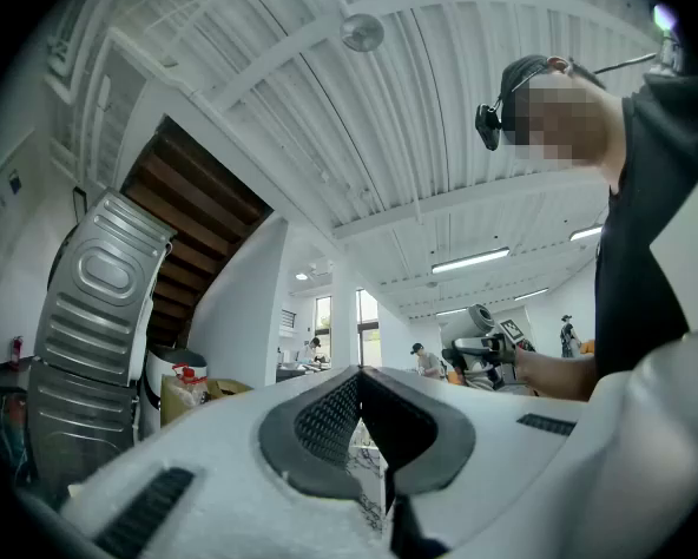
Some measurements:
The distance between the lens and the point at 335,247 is 6.9 feet.
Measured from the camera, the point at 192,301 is 5.8 feet away.
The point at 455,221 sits 6.7 feet from the camera.
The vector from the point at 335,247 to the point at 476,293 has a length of 13.5 feet.
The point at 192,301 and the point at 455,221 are 11.3 feet apart.
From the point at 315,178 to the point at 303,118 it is 1.8 feet.
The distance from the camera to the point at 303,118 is 3.5 feet.
